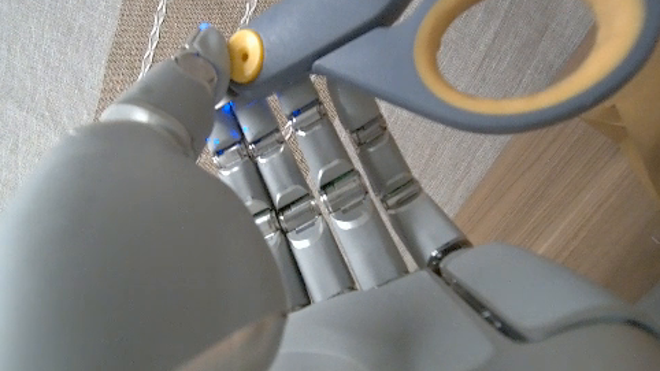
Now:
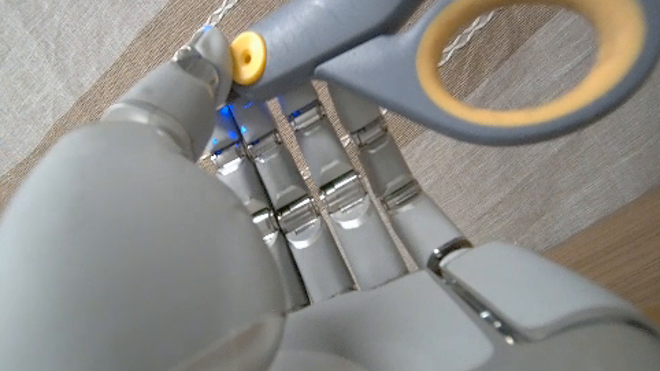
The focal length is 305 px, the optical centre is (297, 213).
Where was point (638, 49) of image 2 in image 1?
moved
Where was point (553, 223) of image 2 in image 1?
[562, 30]
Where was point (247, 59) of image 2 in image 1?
moved
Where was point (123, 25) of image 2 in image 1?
[92, 64]
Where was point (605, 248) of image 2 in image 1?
hidden
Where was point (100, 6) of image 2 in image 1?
[68, 58]
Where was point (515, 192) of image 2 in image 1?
[507, 19]
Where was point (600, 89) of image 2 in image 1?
moved
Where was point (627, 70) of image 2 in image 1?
moved
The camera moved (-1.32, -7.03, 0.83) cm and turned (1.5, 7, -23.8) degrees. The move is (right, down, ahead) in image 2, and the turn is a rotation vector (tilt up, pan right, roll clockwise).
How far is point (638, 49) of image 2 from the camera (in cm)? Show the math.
Same point in image 1: it moved, so can't triangulate
Depth ≈ 6.4 cm
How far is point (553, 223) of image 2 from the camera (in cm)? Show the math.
Same point in image 1: (562, 30)
Lens distortion: small, but non-square pixels can throw off triangulation
Depth ≈ 40.7 cm
